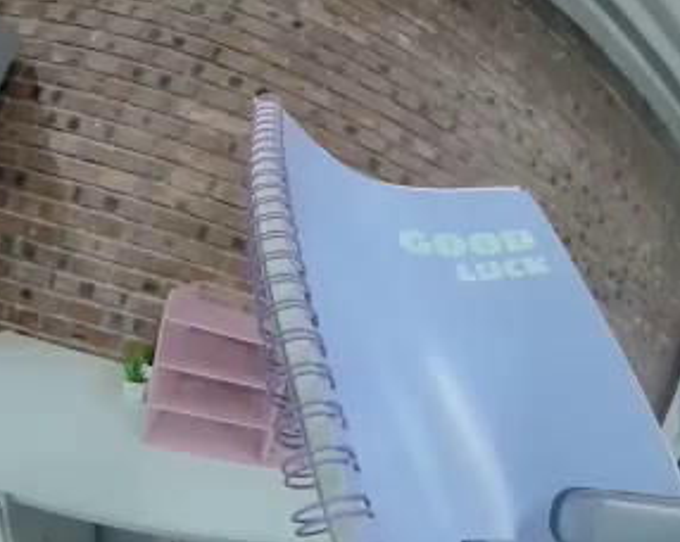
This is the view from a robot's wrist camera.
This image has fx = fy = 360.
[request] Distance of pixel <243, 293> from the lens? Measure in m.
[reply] 1.017 meters
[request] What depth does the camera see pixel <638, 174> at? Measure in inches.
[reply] 53.4 inches
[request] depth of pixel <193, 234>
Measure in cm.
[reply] 98.6 centimeters
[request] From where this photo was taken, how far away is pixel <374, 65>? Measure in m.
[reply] 1.071 meters
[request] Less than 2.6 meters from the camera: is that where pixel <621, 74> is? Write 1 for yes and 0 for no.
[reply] 1
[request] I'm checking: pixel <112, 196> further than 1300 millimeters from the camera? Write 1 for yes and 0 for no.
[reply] 0
